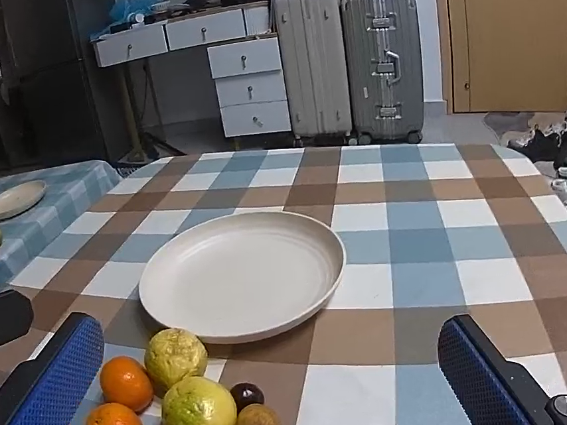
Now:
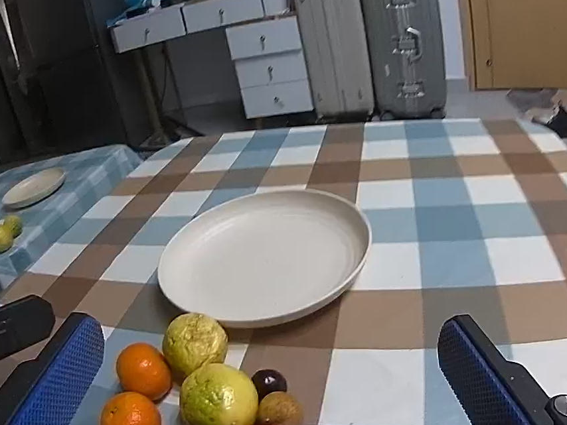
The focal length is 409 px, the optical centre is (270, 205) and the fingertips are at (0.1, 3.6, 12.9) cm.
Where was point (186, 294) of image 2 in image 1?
[167, 309]
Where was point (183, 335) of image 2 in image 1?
[165, 349]
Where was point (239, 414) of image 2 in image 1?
out of view
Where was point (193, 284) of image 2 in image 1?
[173, 301]
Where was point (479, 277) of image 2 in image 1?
[450, 297]
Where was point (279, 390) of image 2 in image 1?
[256, 403]
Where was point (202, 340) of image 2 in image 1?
[183, 354]
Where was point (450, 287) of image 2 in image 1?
[421, 307]
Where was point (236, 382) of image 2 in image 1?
[216, 394]
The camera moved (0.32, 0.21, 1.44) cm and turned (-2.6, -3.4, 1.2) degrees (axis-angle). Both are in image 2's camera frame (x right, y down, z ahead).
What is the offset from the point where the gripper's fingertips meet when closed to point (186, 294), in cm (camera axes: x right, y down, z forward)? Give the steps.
In image 1: (167, 309)
Lens distortion: small
Corrected for the turn = (167, 309) rotated by (2.6, 3.4, -1.2) degrees = (195, 290)
Shift in x = 195 - 186 = 9 px, too small to triangulate
Depth by eye: about 36.1 cm
Right of the camera: about -7.6 cm
Down from the camera: about 8.1 cm
From the fingertips = (right, down, depth) - fingertips = (-7.6, 8.1, 36.1) - (0.1, 3.6, 12.9) = (-7.7, 4.5, 23.2) cm
Would closing now pinch that exact spot? no
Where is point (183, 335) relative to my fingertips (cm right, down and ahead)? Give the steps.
In image 1: (165, 349)
Lens distortion: too large to triangulate
Depth by eye: about 26.9 cm
Right of the camera: about -6.0 cm
Down from the camera: about 9.0 cm
From the fingertips = (right, down, depth) - fingertips = (-6.0, 9.0, 26.9) - (0.1, 3.6, 12.9) = (-6.1, 5.4, 14.0) cm
Would closing now pinch that exact spot? no
